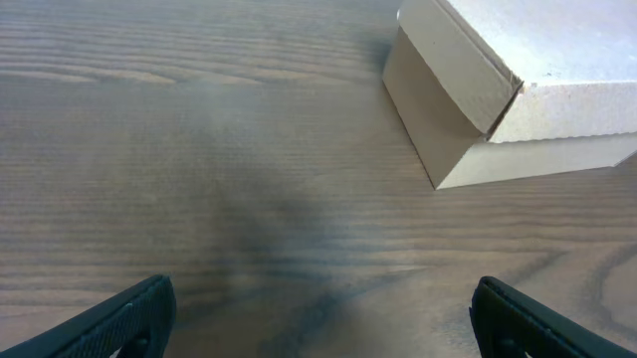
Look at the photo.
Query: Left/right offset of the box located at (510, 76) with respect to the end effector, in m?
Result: right by 0.101
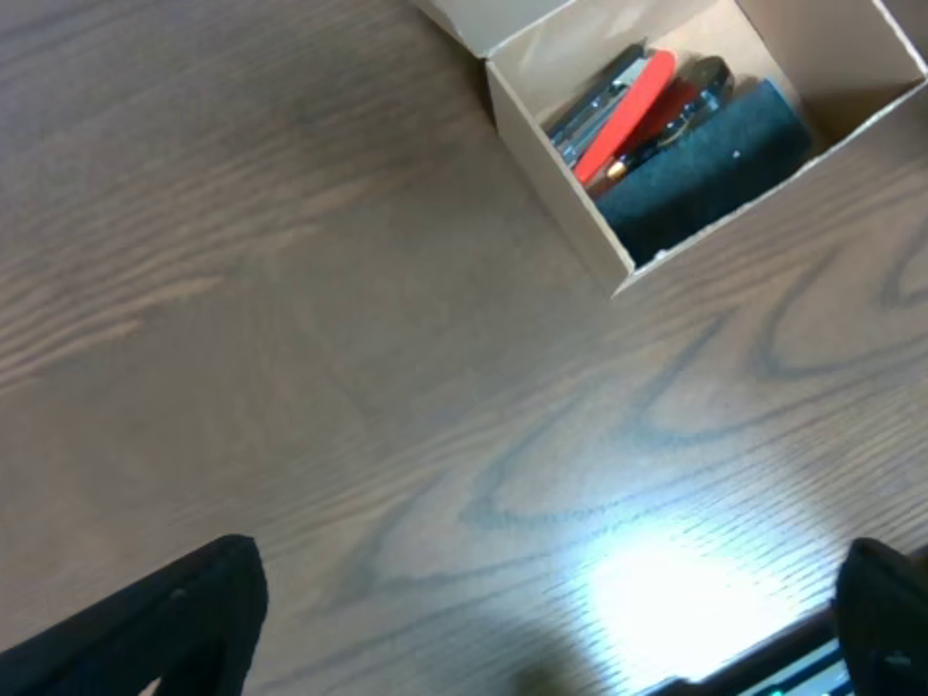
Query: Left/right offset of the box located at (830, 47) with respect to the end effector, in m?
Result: right by 0.169
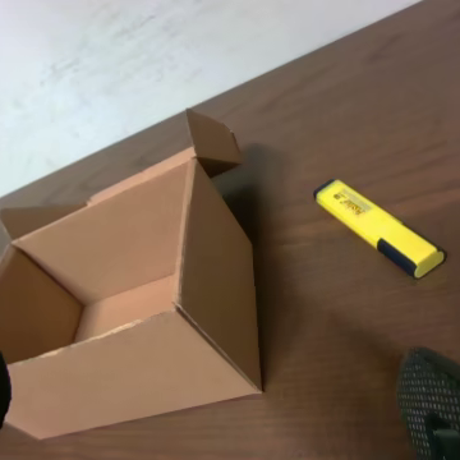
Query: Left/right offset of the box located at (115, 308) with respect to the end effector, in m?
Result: left by 0.080
